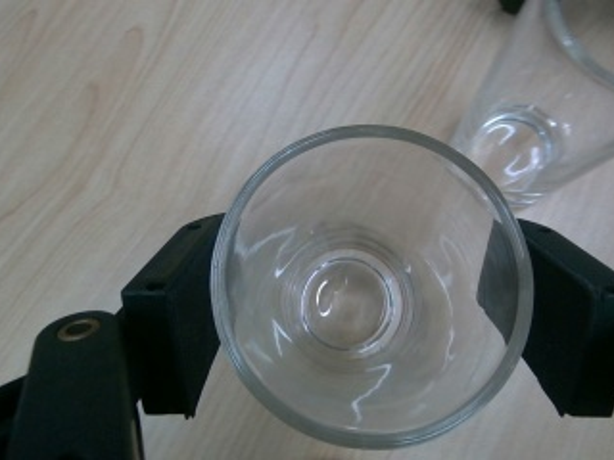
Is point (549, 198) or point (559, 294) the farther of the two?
point (549, 198)

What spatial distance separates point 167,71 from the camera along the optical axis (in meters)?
0.238

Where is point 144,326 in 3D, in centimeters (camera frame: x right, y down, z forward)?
(-2.8, 1.7, 7.4)

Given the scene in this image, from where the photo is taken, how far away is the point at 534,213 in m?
0.205

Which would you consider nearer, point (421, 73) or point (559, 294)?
point (559, 294)

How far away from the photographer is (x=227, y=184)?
0.220 m

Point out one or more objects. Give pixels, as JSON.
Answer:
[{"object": "clear drinking glass", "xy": [369, 422]}]

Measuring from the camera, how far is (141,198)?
222mm

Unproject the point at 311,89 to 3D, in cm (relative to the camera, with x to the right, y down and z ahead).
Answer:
(0.3, -7.8, 23.0)

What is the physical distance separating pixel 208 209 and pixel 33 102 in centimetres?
12.2

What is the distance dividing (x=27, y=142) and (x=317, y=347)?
0.195m

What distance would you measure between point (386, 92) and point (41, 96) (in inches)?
7.64

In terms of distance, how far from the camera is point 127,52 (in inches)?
9.56

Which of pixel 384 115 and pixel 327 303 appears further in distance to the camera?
pixel 384 115

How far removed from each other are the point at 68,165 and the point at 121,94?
4.9 centimetres

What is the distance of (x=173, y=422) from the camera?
0.195 meters

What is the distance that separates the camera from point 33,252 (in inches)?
8.63

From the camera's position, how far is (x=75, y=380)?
0.197ft
